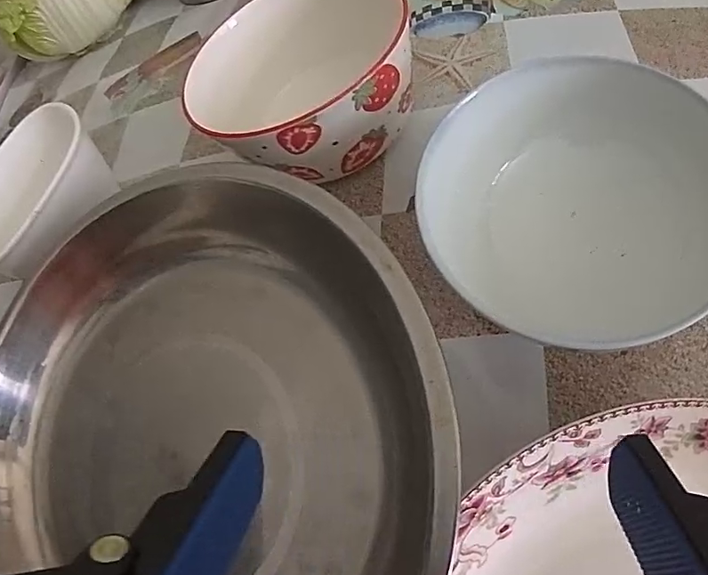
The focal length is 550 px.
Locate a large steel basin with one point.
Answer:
[207, 419]

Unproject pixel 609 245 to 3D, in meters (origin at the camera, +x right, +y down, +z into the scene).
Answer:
(0.097, -0.016, 0.192)

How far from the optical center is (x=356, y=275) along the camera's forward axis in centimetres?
17.4

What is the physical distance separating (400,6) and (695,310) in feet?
0.566

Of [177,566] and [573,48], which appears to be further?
[573,48]

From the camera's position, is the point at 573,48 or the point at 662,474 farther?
the point at 573,48

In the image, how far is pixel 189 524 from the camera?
0.270ft

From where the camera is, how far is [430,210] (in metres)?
0.175

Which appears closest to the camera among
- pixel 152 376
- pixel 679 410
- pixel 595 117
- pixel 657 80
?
pixel 679 410

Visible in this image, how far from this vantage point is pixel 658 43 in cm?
23.2

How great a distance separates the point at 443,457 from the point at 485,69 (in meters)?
0.207

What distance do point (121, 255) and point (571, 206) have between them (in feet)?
0.640

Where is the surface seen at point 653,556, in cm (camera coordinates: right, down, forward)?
(5.2, 4.9, 7.8)

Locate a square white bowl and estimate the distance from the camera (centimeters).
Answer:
(20, 188), 32.9 centimeters

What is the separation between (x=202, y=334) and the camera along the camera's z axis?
21.9 cm

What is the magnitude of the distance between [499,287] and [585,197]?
0.052m

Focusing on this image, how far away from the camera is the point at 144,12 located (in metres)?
0.447

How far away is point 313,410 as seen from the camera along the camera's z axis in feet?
0.615

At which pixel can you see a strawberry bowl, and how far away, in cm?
[301,72], 30.0 cm

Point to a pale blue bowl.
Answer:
(585, 201)

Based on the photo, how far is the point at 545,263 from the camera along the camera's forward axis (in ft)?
0.667
